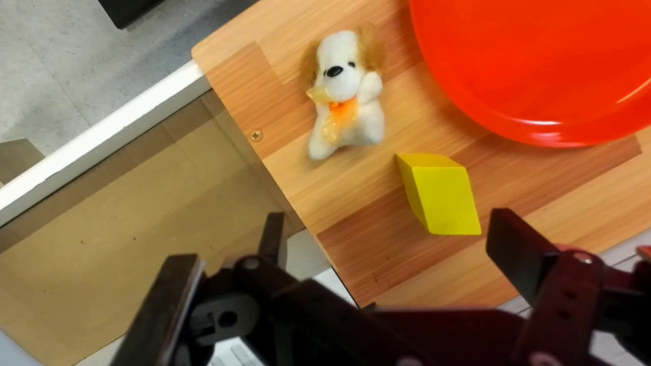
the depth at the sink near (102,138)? Depth: 24.4 centimeters.
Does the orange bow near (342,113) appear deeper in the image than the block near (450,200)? Yes
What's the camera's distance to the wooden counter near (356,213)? 23.8 centimeters or so.
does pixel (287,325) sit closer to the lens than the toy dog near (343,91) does Yes
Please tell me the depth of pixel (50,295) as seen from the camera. Approximately 37.2 centimeters.
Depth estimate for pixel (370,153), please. I'd estimate 22.9 centimeters.
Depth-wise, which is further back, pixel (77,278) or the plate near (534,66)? Pixel (77,278) lies farther out.
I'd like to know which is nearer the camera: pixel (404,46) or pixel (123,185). It looks like pixel (404,46) is nearer.
